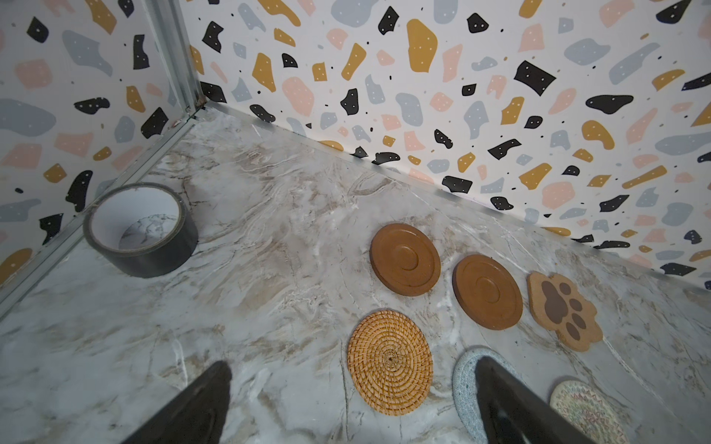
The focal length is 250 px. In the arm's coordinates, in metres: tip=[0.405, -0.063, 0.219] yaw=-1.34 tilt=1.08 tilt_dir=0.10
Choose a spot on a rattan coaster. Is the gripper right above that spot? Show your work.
Rattan coaster: pixel (389, 349)
Going straight down, the gripper lands at: (302, 404)
Error right in the image ≈ 0.100 m
Error up in the image ≈ 0.054 m
Image right, in the arm's axes = (cos(yaw), sin(yaw)) = (cos(-1.34), sin(-1.34)) = (0.229, -0.973)
Image up, in the arm's axes = (-sin(yaw), cos(yaw)) = (0.973, 0.229)
Move = error right * image right + error up * image up = 0.100 * (0.229, -0.973) + 0.054 * (0.973, 0.229) = (0.075, -0.085) m
Target = tip + move = (0.405, -0.063) + (0.075, -0.085) = (0.480, -0.148) m
Distance to move = sqrt(0.075^2 + (-0.085)^2) = 0.113 m
Lined up (within 0.02 m)? 0.113 >= 0.02, so no
